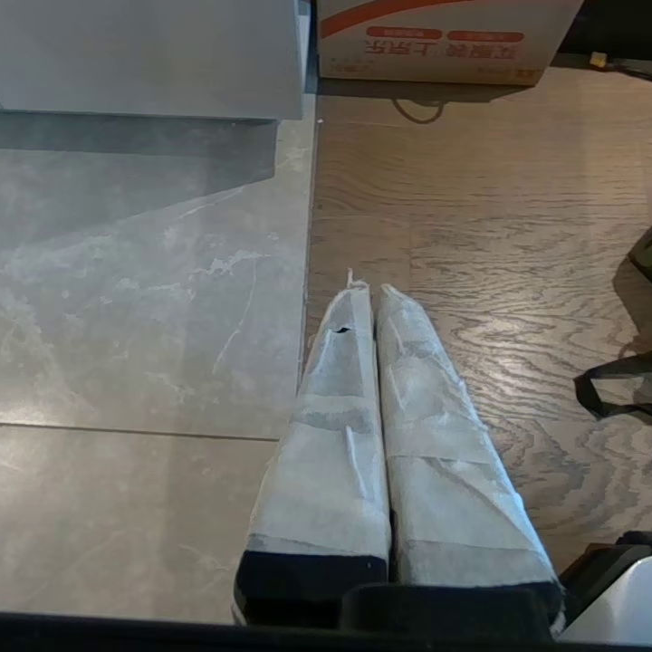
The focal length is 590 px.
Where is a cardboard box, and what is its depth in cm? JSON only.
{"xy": [470, 42], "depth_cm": 73.6}
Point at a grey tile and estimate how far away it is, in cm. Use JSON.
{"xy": [67, 291], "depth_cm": 73.7}
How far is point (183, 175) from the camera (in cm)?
78.4
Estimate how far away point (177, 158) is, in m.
0.79
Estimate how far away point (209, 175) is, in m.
0.78
